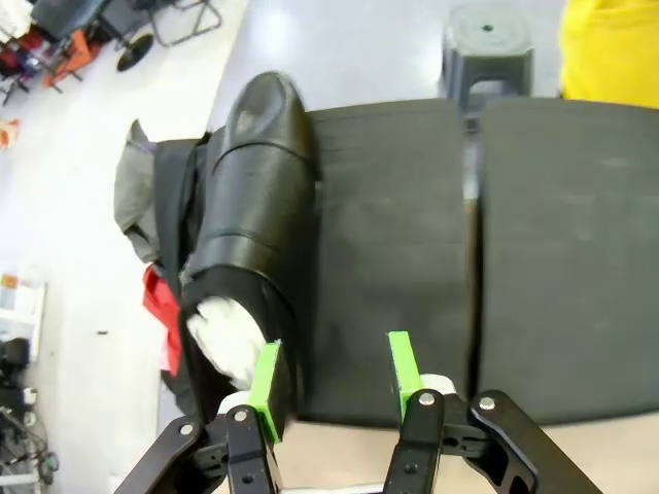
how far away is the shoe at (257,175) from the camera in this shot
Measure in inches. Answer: Approximately 9.2 in.
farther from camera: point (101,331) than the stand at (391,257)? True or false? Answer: true
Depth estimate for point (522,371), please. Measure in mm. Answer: The camera is 243 mm from point (522,371).
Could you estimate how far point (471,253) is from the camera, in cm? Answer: Approximately 25.6 cm.
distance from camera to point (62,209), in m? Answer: It's about 1.947 m away.
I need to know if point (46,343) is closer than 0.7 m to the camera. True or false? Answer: false
